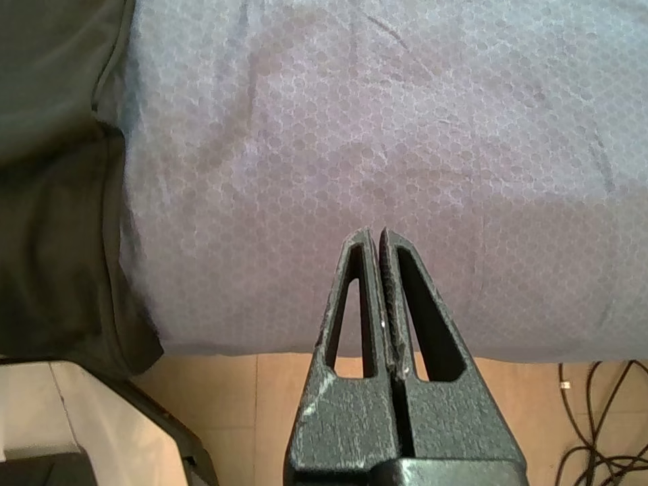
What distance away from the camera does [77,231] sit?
22.0 centimetres

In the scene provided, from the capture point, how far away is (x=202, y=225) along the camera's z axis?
23.0cm

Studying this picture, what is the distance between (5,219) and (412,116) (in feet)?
0.705

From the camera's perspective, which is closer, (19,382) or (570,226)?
(570,226)

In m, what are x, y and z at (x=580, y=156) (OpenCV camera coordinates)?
(0.152, -0.052, 0.252)

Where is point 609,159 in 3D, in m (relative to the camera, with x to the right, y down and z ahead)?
(0.171, -0.050, 0.253)

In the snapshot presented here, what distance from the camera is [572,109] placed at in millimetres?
256

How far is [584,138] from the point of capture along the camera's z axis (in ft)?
0.833

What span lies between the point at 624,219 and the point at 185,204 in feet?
0.831

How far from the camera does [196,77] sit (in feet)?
0.774

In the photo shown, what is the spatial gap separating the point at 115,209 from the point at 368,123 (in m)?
0.140

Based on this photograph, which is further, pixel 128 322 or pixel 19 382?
pixel 19 382

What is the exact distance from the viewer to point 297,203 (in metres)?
0.234

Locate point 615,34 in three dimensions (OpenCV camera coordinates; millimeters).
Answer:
(186, -133, 269)

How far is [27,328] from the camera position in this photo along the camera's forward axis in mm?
237

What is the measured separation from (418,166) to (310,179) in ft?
0.201

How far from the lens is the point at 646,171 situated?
25.4 centimetres

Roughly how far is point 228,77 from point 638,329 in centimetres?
30.1

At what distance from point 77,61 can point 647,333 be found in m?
0.376

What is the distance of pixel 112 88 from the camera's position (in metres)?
0.225
